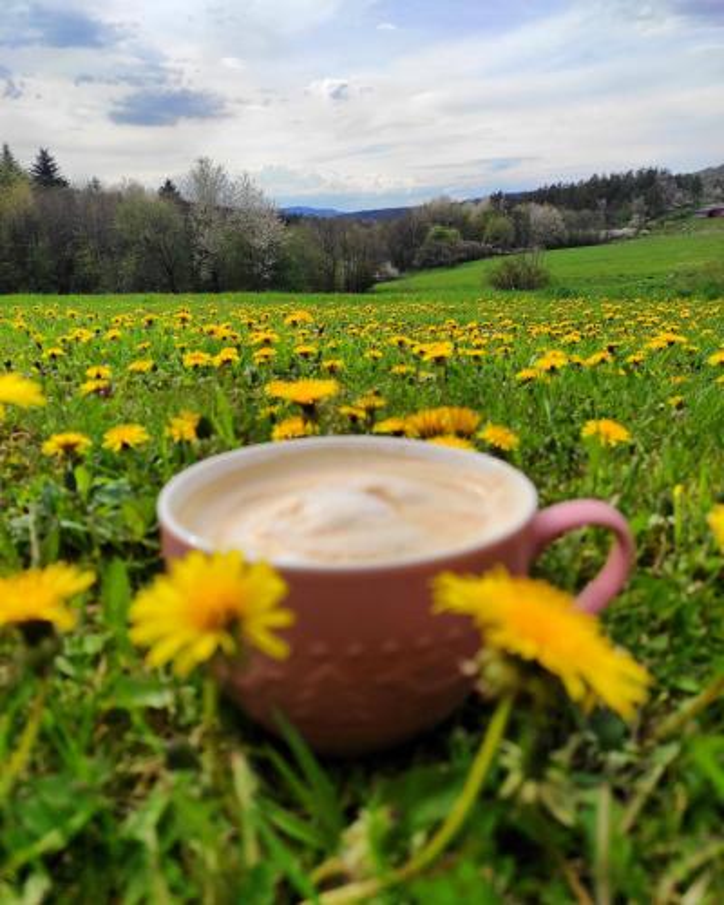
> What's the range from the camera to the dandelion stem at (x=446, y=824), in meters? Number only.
0.25
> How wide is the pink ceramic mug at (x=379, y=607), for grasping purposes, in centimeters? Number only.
10
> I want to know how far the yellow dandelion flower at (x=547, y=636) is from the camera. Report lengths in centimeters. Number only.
24
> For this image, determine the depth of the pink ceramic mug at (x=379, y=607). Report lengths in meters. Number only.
0.26
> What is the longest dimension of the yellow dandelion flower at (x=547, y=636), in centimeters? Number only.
5
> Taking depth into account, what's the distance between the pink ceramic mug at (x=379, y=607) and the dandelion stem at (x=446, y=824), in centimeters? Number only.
5
